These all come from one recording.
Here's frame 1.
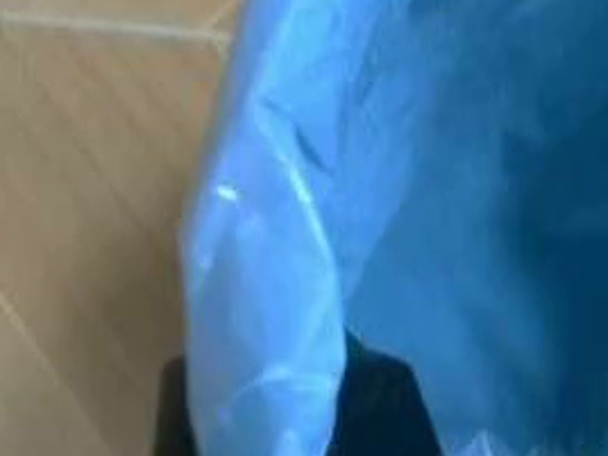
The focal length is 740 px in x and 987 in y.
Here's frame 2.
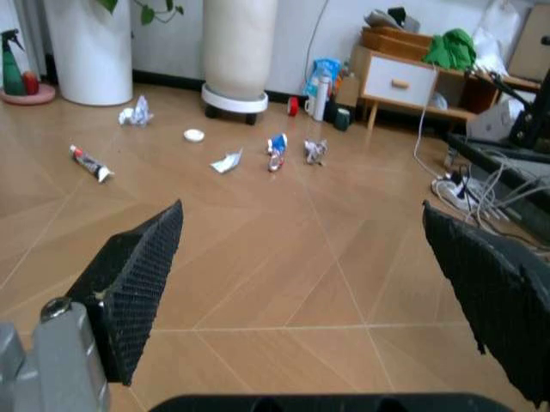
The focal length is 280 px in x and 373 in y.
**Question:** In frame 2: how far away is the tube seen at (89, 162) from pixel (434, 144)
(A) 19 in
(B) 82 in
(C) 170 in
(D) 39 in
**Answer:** B

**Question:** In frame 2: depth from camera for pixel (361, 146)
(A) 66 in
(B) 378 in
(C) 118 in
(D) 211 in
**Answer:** A

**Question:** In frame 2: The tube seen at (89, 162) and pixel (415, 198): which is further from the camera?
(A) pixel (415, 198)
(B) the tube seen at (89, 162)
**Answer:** A

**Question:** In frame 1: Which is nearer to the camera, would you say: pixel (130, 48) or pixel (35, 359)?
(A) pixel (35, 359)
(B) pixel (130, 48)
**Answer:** A

